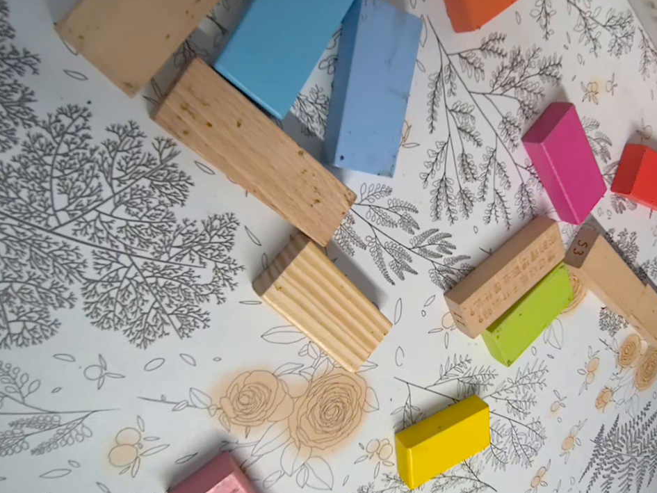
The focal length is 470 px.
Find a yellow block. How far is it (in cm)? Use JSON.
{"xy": [451, 436], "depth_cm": 26.3}
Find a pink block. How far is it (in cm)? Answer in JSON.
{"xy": [558, 146], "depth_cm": 24.3}
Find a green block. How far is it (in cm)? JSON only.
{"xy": [544, 302], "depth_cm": 27.2}
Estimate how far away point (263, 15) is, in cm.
15.7
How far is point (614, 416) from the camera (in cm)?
38.1
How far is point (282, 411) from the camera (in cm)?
22.0
